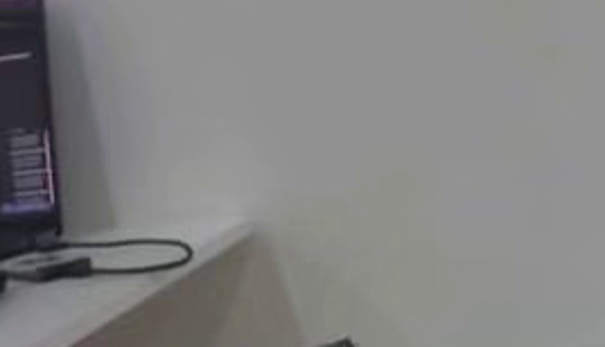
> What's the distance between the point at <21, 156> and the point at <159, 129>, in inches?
5.2
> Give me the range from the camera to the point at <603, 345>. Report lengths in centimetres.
65.6
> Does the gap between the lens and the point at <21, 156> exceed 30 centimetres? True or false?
true
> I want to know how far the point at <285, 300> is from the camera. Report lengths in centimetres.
76.9
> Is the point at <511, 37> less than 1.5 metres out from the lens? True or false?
true
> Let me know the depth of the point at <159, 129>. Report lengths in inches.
31.2
